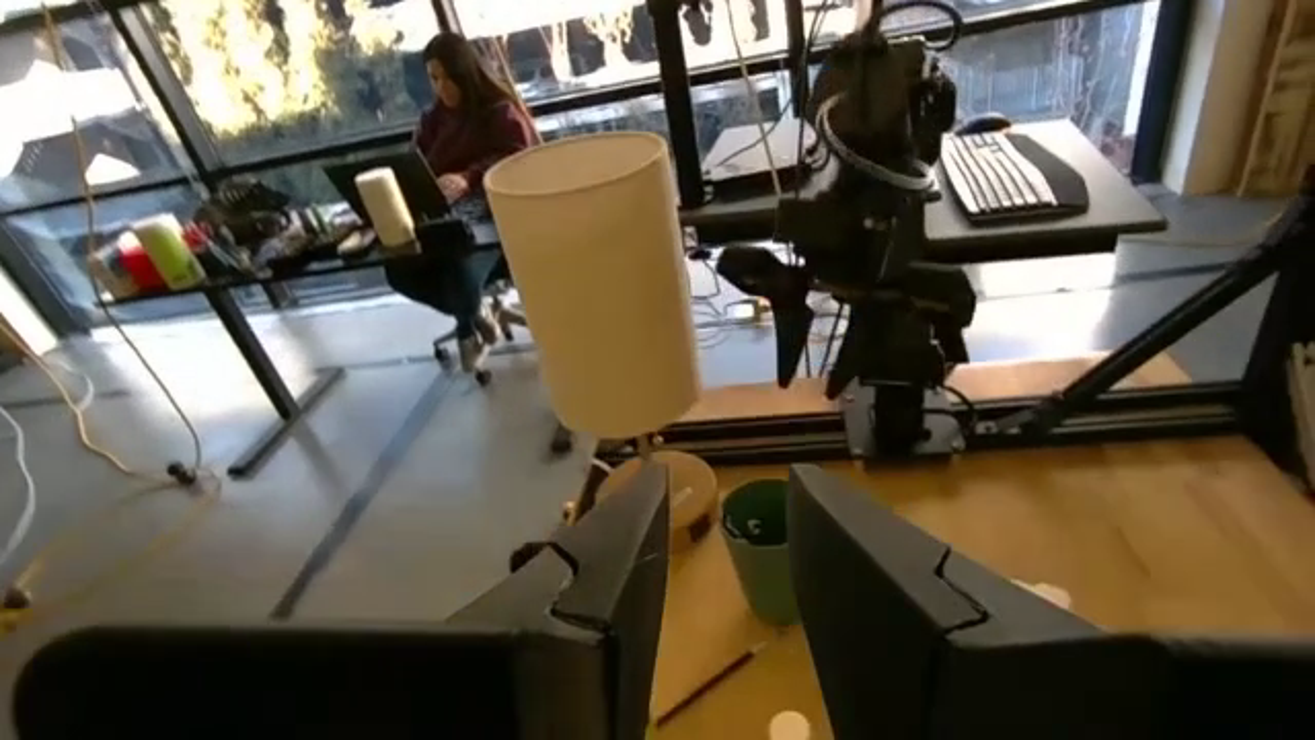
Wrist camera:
The physical width of the large white cylinder seen at x=582, y=192 comes out to 6 inches.
The real-world length of the large white cylinder seen at x=582, y=192 comes to approximately 11 inches.
Measured from the camera, the farther of the teal cup and the large white cylinder seen at x=582, y=192 is the teal cup.
